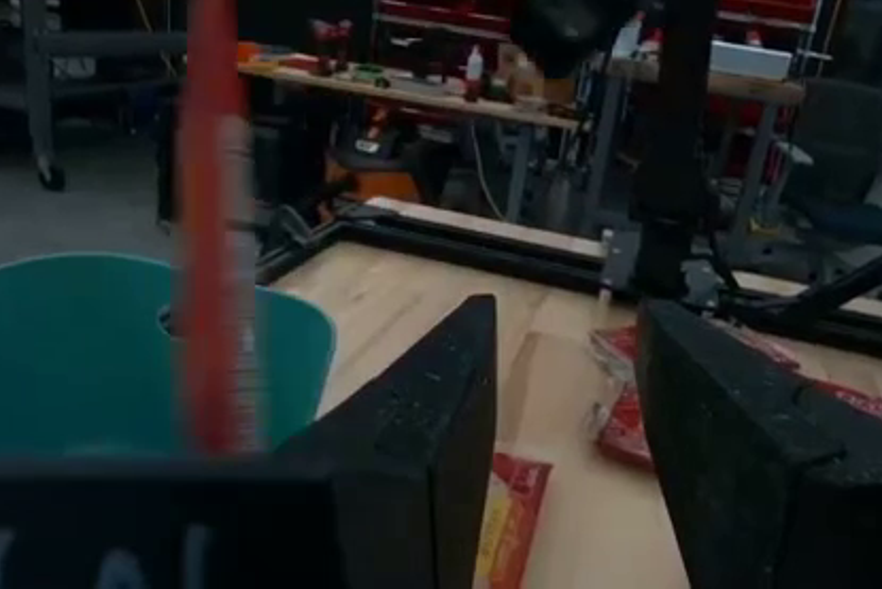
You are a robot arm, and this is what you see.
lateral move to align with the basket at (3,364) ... Left 28 cm
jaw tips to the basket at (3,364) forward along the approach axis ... 21 cm
